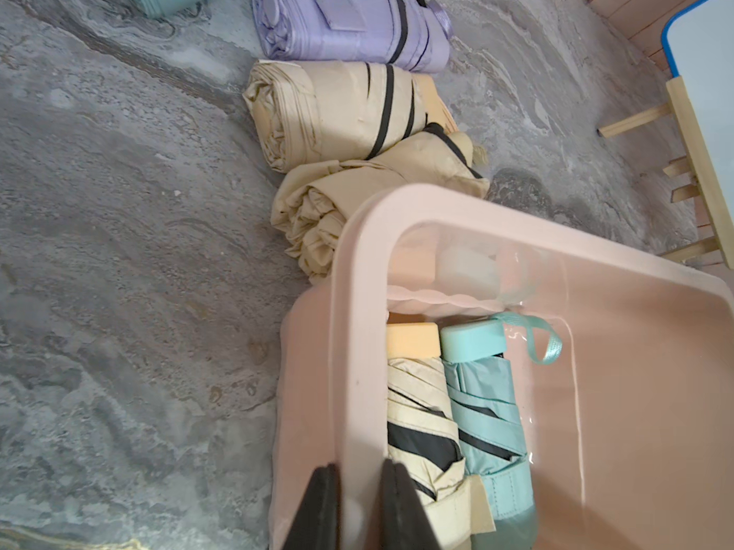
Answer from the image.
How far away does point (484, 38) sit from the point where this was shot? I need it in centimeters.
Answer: about 37.7cm
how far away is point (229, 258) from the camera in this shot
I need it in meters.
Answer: about 0.216m
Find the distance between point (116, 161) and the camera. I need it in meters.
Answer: about 0.193m
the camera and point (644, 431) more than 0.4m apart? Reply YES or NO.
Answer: NO
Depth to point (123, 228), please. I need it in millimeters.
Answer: about 190mm
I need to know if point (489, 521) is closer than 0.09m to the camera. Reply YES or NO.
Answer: NO
